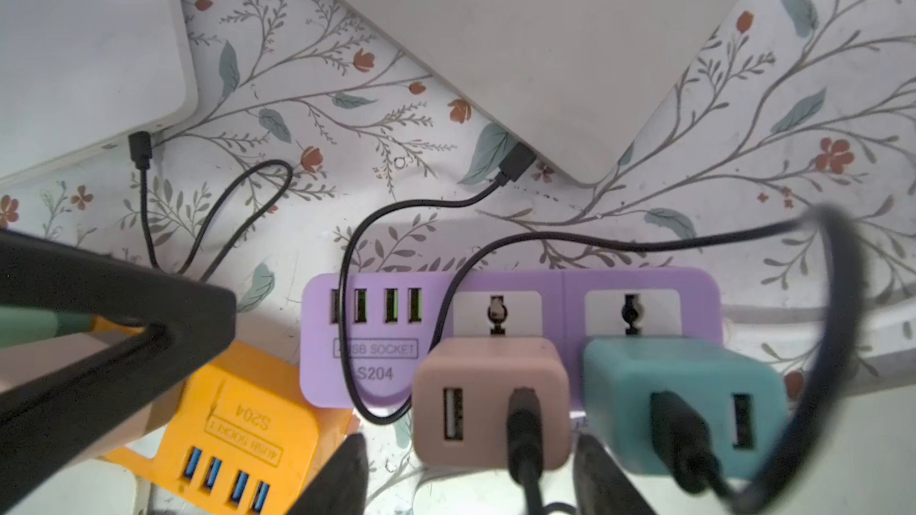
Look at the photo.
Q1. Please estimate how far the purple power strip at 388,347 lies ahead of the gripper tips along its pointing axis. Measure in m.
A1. Close to 0.050 metres.

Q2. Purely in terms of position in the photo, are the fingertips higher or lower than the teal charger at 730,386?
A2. In the photo, the fingertips appear lower than the teal charger at 730,386.

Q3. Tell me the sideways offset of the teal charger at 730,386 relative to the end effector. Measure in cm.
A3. Maybe 6.5 centimetres right.

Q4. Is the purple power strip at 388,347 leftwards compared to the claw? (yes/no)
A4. Yes.

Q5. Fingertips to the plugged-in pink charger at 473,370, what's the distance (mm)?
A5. I'd put it at 20 millimetres.

